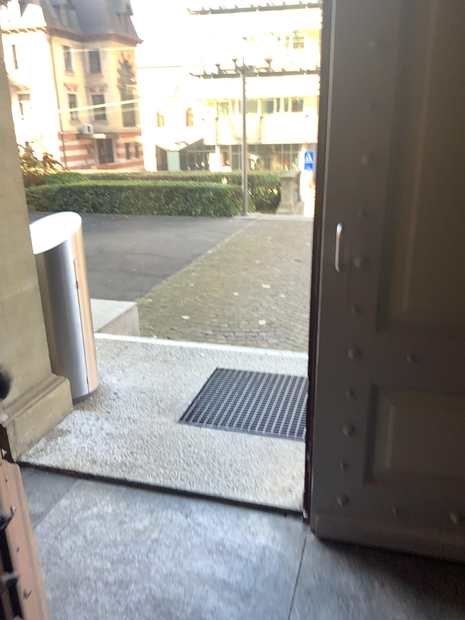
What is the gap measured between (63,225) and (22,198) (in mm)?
316

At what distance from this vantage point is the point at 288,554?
6.23 ft

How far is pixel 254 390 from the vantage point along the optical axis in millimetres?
3170

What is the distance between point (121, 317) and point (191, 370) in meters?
1.23

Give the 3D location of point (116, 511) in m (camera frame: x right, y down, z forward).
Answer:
(-0.48, 0.86, 2.14)

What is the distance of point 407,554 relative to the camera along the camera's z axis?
6.05ft

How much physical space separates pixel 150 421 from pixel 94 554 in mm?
941

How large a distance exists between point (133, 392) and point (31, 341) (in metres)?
0.81

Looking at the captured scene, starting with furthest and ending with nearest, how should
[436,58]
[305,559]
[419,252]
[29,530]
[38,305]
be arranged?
[38,305], [305,559], [419,252], [436,58], [29,530]

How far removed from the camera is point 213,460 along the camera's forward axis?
244cm

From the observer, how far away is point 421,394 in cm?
167

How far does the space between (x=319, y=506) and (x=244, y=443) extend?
73cm

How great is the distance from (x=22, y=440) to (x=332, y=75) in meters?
2.06

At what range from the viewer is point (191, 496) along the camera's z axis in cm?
222

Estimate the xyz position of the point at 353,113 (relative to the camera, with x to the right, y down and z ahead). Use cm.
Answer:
(35, -55, 149)

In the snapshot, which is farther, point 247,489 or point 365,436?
point 247,489

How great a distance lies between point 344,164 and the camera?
1.54 meters

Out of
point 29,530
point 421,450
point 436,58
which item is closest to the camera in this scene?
point 29,530

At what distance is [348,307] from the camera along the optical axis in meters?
1.64

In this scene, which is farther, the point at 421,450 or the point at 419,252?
the point at 421,450

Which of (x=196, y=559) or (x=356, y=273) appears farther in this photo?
(x=196, y=559)

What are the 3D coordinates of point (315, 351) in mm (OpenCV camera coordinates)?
(290, 167, 1795)

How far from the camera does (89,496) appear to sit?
222cm
